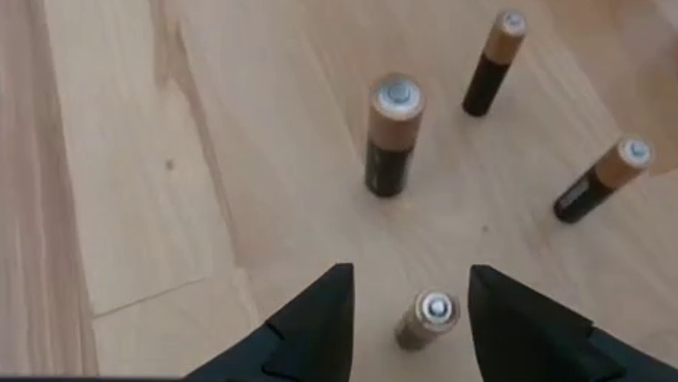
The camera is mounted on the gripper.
Query: How far from the camera would you say the surface at x=310, y=9 is? (Unit: meters) A rough figure will do. Answer in JSON.
Result: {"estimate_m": 0.19}
Query: I'm trying to tell which is farther from the camera, the surface at x=18, y=119 or the surface at x=156, y=290. Answer in JSON.
Result: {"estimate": "surface at x=18, y=119"}
Query: Find the distance between the surface at x=275, y=146 and the camera. (Unit: meters) A rough figure will do. Answer in JSON.
Result: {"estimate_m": 0.17}
Query: In terms of depth, which comes first from the camera: the surface at x=50, y=166 or the surface at x=517, y=354? Answer in JSON.
Result: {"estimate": "surface at x=517, y=354"}
Query: Find the distance between the surface at x=322, y=231 and the camera. (Unit: meters) A rough figure will do. Answer in JSON.
Result: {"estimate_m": 0.15}
Query: What distance is there between the surface at x=517, y=354 and the surface at x=322, y=231? (Unit: meters) A rough figure will do. Answer in JSON.
Result: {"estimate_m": 0.08}
